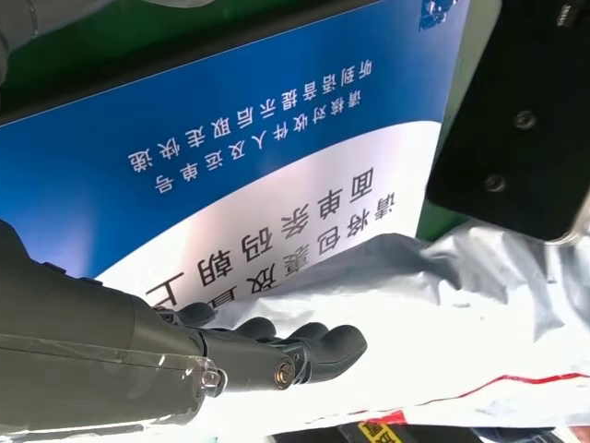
Would you say the surface at (x=366, y=173) sits under 0.17 m away from the camera? (Y/N)
N.
Straight-line distance, the surface at (x=50, y=96) to the surface at (x=204, y=271)? Round it.
Around 0.18 m.
What's the range from the camera to the surface at (x=204, y=271)? Round it.
Around 0.33 m.
I'd like the distance from the camera to the surface at (x=54, y=196). Round it.
Around 0.21 m.
Estimate the camera's range to the surface at (x=50, y=96). Round it.
Around 0.19 m.
Let me know the depth of the surface at (x=90, y=30). Round it.
Around 0.20 m.
